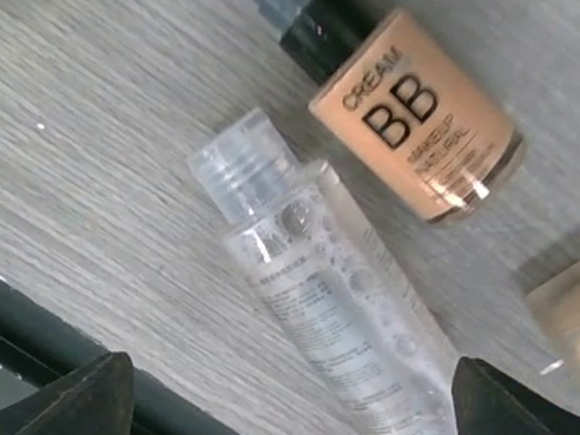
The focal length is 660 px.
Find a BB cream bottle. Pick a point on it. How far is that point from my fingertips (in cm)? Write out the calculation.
Where the fingertips would meet: pixel (291, 369), depth ≈ 14.9 cm
BB cream bottle: pixel (410, 116), depth ≈ 16.7 cm
Ahead = object depth − fingertip depth = 16.7 − 14.9 = 1.8 cm
Right of the fingertips ≈ 3.0 cm
Down from the fingertips ≈ -6.2 cm
Straight-line distance = √(ahead² + right² + down²) = √(1.8² + 3.0² + (-6.2)²) = 7.1 cm
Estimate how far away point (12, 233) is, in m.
0.226
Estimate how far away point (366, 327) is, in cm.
18.9
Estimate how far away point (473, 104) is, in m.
0.170
